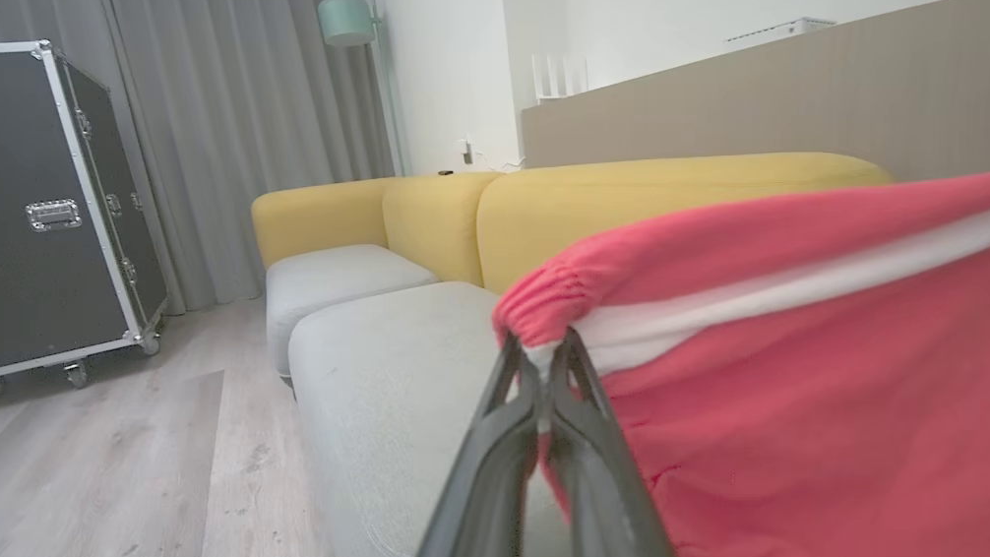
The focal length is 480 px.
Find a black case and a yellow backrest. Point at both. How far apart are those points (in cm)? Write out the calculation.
Black case: at (38, 288), depth ≈ 171.2 cm
Yellow backrest: at (550, 205), depth ≈ 117.1 cm
Gap across the image ≈ 190.3 cm
Depth gap = 171.2 - 117.1 = 54.1 cm
Total distance = √(gap across the image² + depth gap²) = √(190.3² + 54.1²) = 197.8 cm
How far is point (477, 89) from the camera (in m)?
1.98
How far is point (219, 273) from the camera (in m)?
2.91
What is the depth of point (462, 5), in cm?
193.5
